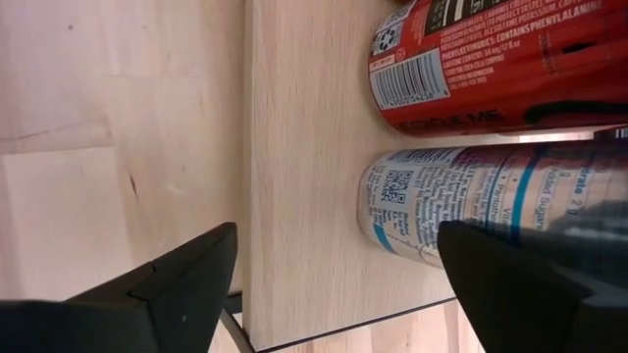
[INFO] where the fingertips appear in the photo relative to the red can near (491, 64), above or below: below
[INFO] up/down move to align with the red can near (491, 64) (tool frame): 5.5 cm up
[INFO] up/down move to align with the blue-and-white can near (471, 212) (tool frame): 1.0 cm up
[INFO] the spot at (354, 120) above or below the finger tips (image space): above
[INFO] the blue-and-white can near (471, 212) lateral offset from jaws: 4.0 cm right
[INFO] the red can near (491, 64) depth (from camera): 9.7 cm
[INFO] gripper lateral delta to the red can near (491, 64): 4.5 cm right
